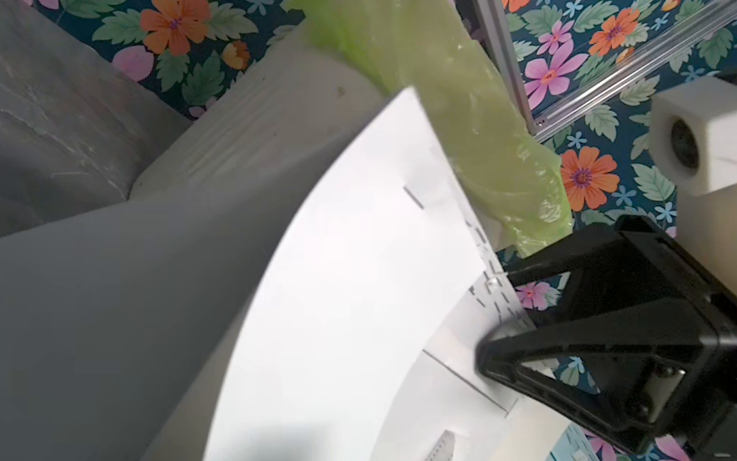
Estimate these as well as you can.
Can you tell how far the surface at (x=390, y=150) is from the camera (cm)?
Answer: I'd estimate 11.1 cm.
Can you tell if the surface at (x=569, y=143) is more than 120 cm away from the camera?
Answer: nope
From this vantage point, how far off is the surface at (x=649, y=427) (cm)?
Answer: Approximately 19.8 cm.
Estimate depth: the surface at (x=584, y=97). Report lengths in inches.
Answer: 37.3 in or so.
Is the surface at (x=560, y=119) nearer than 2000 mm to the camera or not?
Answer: yep
